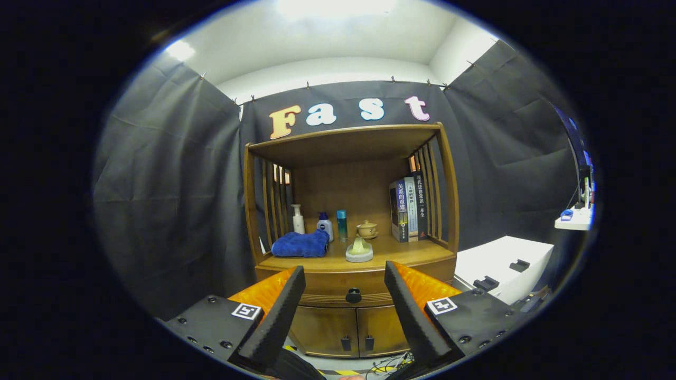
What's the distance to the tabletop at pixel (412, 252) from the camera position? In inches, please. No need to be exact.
18 inches or so.
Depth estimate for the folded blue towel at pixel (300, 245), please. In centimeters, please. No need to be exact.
Roughly 50 centimeters from the viewpoint.
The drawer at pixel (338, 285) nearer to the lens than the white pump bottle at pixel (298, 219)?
Yes.
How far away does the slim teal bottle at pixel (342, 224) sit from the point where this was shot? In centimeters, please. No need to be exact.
70 centimeters or so.
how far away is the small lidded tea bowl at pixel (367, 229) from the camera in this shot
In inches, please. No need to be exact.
The depth is 27 inches.
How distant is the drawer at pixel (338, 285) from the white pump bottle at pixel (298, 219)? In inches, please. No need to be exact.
Around 16 inches.
